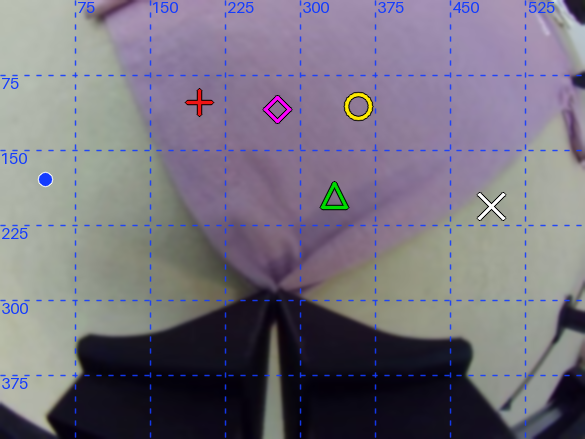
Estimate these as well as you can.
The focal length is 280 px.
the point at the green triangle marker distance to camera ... 12.8 cm
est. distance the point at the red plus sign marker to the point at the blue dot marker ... 8.5 cm
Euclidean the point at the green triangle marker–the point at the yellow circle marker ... 4.9 cm
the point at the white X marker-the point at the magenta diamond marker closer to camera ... The point at the magenta diamond marker
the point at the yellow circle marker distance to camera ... 13.2 cm
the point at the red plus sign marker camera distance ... 11.2 cm
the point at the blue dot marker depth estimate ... 9.3 cm
